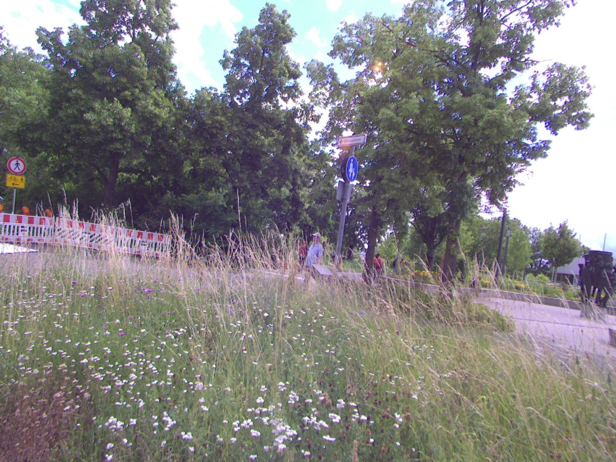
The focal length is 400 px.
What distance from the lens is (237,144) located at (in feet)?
65.8

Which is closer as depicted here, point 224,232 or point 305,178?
point 224,232

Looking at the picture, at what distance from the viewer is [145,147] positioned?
54.9 ft

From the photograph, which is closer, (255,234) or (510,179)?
(510,179)

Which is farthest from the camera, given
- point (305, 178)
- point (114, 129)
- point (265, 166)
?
point (265, 166)

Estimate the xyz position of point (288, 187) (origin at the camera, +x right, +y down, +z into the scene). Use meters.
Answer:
(-0.90, -1.90, 18.27)

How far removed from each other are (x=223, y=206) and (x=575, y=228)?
1126 inches

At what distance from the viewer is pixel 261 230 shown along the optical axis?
18.6m

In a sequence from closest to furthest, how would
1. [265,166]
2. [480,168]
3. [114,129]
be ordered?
[480,168] → [114,129] → [265,166]

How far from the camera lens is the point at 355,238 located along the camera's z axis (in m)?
50.8

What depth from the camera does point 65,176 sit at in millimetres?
20006

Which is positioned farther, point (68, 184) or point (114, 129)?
point (68, 184)

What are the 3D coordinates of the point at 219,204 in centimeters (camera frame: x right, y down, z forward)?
(-345, -101, 1558)

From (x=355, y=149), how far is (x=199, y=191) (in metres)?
12.0

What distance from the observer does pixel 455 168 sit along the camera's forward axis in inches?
466

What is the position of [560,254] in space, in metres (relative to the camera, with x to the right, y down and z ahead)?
(19.45, 1.79, 32.26)

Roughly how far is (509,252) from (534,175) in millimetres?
21106

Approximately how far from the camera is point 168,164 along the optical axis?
17.0 metres

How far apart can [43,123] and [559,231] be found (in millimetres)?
35214

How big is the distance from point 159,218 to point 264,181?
16.0 ft

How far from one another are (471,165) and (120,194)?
1476 centimetres

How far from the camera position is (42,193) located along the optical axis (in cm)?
1777

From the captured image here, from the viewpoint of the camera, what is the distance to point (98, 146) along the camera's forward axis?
15552 millimetres
